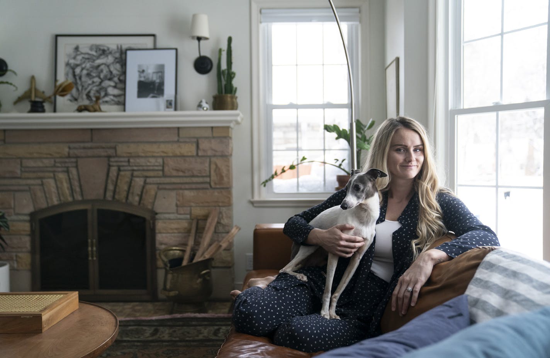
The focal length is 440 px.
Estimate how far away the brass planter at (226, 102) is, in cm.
333.2
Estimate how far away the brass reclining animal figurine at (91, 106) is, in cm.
330.7
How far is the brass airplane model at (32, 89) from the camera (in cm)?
345.1
